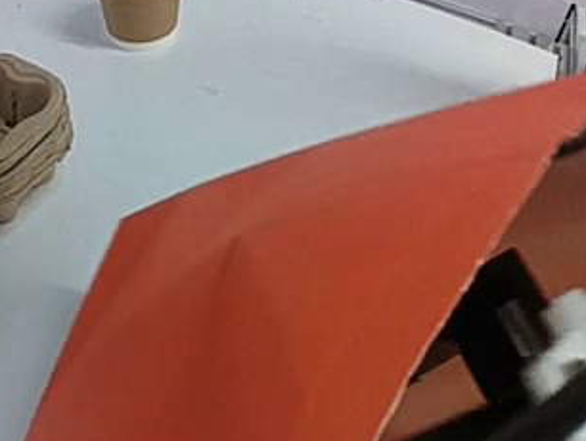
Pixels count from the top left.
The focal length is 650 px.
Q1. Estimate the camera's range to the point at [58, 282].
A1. 415 millimetres

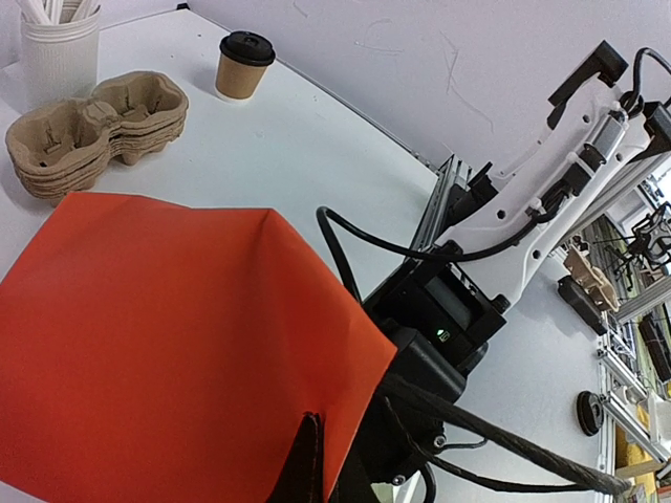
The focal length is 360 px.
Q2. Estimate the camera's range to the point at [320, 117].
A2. 619 millimetres

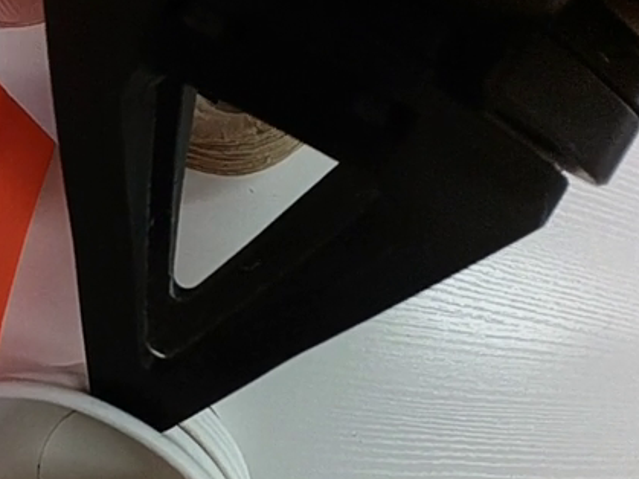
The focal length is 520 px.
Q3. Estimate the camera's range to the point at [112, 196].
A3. 64 millimetres

